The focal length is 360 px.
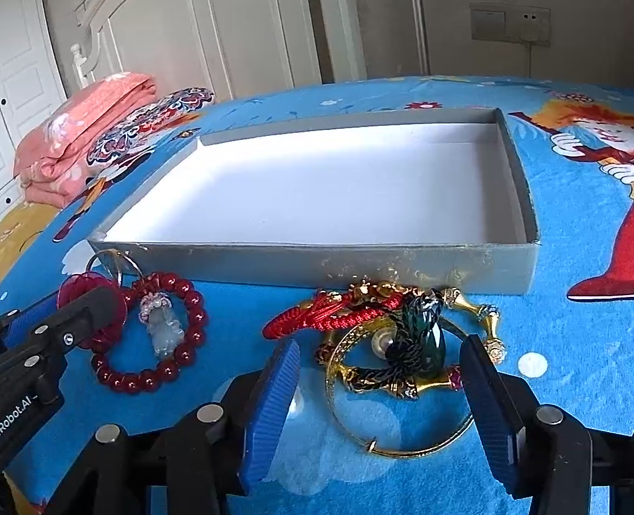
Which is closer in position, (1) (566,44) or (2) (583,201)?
(2) (583,201)

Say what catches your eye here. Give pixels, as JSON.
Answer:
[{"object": "thin gold metal bangle", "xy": [406, 450]}]

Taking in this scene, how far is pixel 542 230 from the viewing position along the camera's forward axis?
6.94 inches

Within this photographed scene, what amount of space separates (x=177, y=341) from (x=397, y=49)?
31.81 inches

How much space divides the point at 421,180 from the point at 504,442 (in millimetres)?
200

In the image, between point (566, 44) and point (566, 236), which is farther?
point (566, 44)

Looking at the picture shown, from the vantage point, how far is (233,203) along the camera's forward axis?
0.906ft

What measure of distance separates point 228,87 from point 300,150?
85.1 cm

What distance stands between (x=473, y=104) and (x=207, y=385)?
0.37 meters

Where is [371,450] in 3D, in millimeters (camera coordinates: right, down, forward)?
(17, 69, 116)

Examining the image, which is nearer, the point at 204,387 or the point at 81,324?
the point at 81,324

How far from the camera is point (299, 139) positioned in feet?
1.02

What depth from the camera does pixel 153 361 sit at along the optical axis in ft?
0.58

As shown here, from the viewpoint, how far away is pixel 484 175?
0.22 m

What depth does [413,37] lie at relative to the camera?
69.6cm

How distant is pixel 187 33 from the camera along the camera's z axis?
94.0cm

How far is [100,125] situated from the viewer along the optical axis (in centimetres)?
99.5

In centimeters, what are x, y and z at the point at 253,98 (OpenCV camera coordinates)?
(-10.4, -23.9, 51.1)
